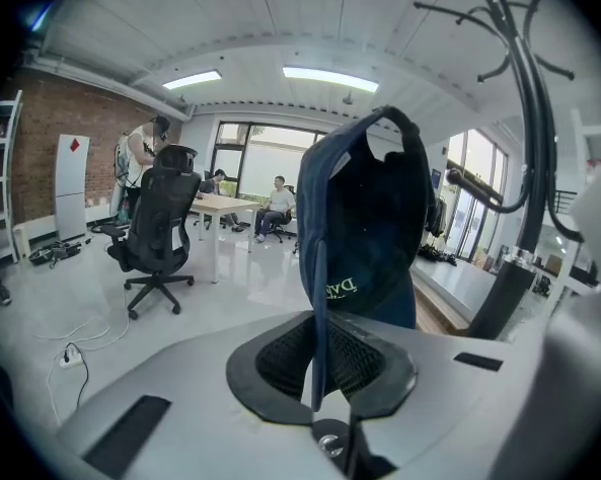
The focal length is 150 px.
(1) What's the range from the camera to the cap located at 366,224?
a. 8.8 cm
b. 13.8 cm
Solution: b
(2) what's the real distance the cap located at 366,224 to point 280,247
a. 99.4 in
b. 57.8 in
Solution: a
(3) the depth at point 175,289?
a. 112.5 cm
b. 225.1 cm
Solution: a
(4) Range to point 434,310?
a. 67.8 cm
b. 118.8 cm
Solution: b
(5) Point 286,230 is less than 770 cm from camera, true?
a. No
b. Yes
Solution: b
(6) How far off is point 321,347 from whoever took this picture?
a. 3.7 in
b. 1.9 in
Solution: a
